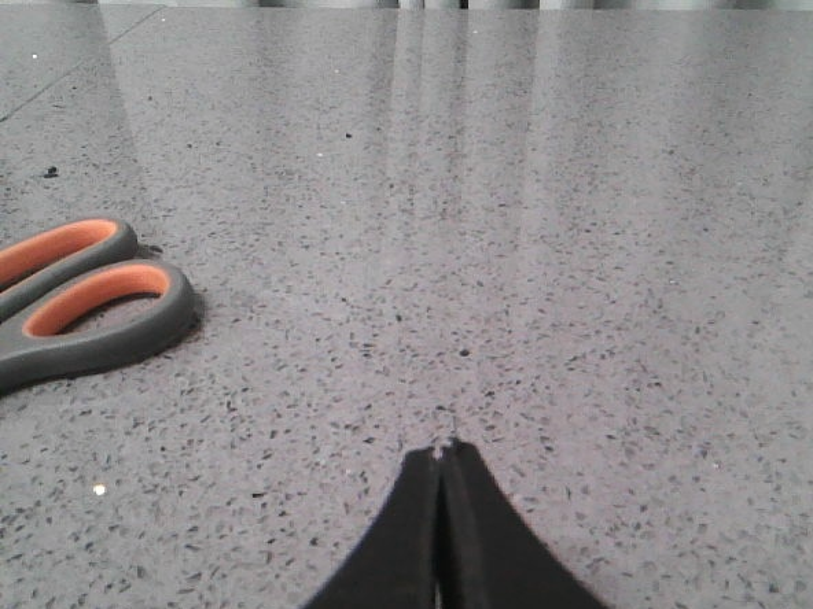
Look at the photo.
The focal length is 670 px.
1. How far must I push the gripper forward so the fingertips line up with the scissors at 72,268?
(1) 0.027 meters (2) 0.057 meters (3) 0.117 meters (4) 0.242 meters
3
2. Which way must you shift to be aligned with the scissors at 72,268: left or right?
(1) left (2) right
1
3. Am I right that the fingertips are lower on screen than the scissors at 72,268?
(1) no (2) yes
2
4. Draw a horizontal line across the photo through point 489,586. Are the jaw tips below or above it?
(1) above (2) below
1
